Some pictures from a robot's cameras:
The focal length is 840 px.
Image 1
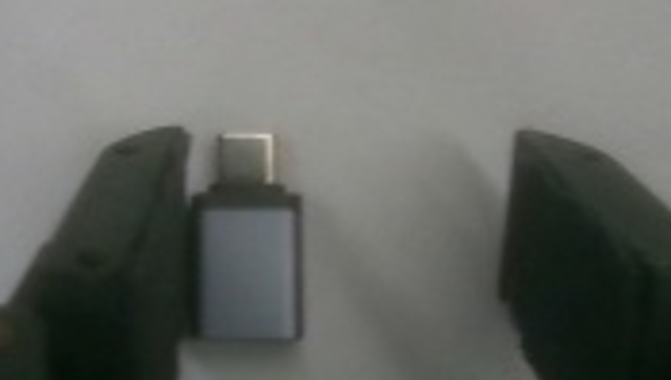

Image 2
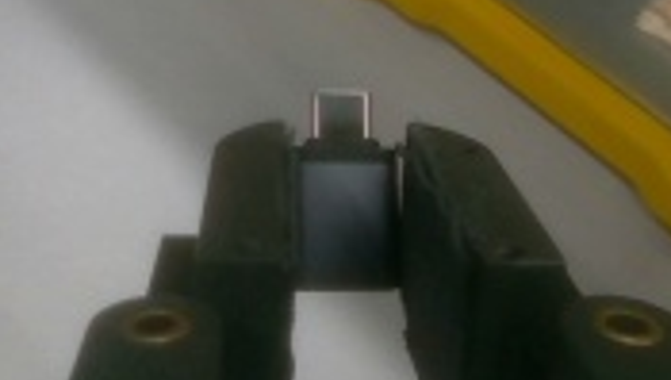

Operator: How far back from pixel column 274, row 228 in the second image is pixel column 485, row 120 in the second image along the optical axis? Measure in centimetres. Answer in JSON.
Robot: {"answer_cm": 18.9}
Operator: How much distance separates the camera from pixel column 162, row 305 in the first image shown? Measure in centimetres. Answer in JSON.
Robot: {"answer_cm": 8.0}
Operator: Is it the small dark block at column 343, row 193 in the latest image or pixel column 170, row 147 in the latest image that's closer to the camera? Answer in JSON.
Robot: {"answer": "small dark block at column 343, row 193 in the latest image"}
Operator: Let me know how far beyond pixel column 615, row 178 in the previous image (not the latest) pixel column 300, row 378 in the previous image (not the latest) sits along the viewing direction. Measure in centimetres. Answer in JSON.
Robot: {"answer_cm": 2.5}
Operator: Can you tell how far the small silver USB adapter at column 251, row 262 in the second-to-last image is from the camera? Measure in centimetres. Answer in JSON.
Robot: {"answer_cm": 10.8}
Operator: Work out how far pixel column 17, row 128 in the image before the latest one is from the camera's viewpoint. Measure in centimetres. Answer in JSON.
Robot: {"answer_cm": 11.1}
